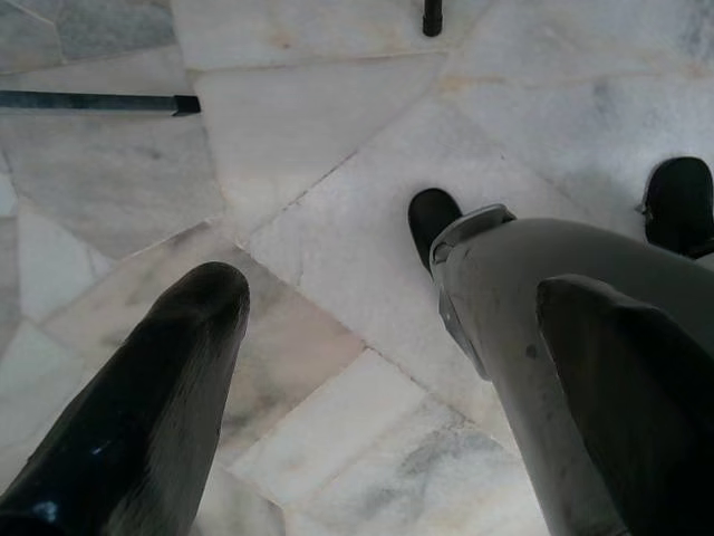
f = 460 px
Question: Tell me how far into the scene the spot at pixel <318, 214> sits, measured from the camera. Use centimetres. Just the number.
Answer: 61.1

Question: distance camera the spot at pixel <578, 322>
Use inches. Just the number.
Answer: 3.4

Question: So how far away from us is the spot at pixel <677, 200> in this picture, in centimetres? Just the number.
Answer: 54.8

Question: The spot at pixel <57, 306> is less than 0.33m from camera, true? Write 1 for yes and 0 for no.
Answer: 0

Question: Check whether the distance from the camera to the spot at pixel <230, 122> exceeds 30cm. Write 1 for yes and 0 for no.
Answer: 1

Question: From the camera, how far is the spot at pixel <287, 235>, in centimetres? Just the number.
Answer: 62.0

